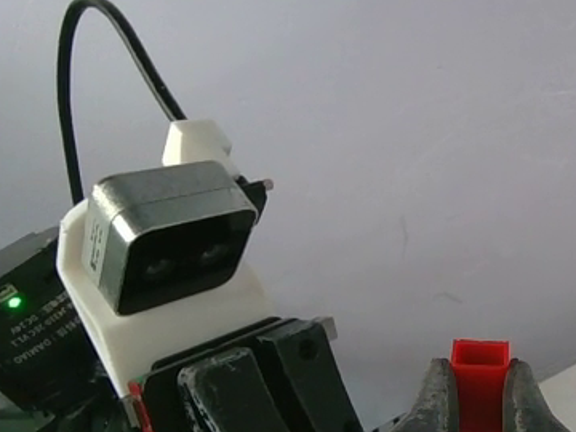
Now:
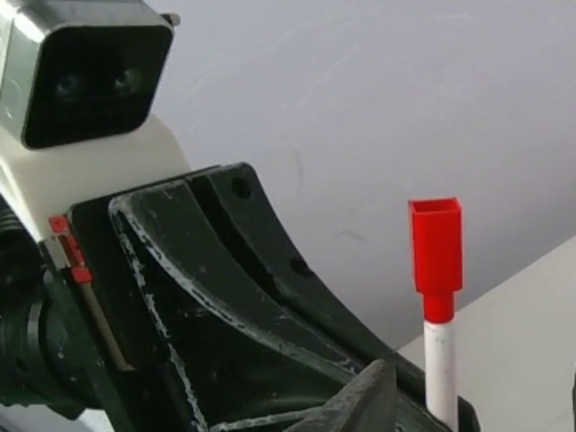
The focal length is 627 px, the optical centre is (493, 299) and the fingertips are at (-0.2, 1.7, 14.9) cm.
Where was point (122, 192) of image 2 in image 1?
[196, 354]
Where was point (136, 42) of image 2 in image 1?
[222, 225]
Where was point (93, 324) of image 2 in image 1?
out of view
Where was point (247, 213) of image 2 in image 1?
[309, 375]
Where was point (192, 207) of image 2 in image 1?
[254, 376]
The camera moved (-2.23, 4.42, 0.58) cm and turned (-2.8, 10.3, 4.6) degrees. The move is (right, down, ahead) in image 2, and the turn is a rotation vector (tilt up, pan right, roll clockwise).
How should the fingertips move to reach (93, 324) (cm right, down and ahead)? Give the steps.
Match in image 1: out of view, so can't triangulate
Depth ≈ 18.2 cm
Right of the camera = (x - centre x) * depth / focal length = (93 - 493) * 18.2 / 627 = -11.6 cm
Down from the camera = (y - centre y) * depth / focal length = (324 - 299) * 18.2 / 627 = 0.7 cm
Offset = (right, down, depth) - fingertips = (-11.6, 0.7, 18.2) - (-0.2, 1.7, 14.9) = (-11.4, -1.0, 3.3) cm
Would closing now pinch that exact spot? no
